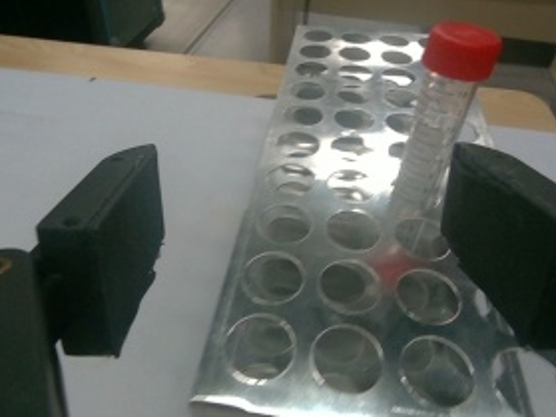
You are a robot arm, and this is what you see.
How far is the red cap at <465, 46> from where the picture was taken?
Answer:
123 mm
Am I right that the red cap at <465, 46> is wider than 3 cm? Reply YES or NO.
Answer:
NO
